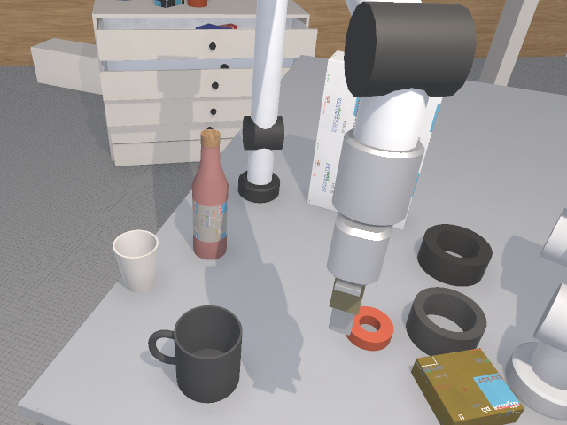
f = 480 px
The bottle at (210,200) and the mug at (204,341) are 22.3cm apart.
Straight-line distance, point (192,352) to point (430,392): 32.3cm.
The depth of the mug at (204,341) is 66.7cm.
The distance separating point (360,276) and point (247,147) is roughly 55.6cm.
